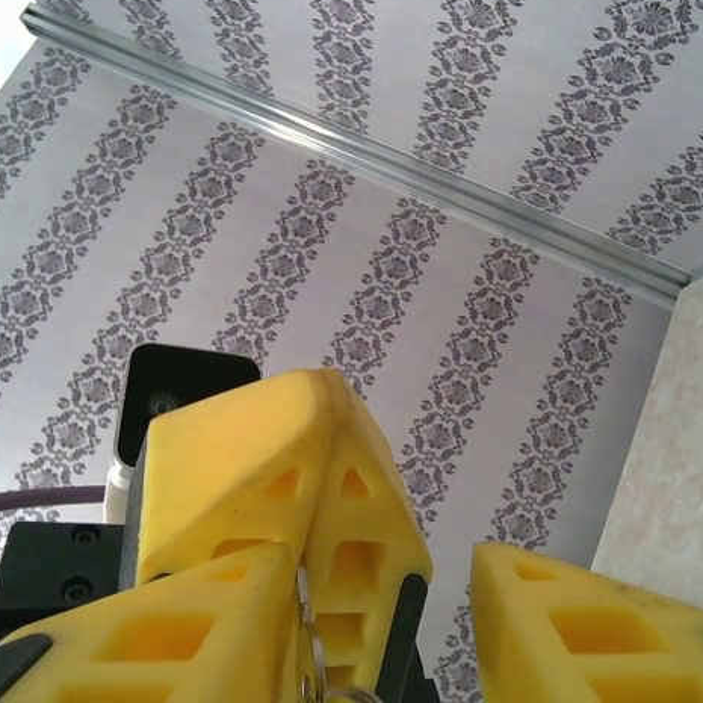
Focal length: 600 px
Query: fingertips—the key at [306, 646] distance? Roughly is fine.
Result: 22 mm.
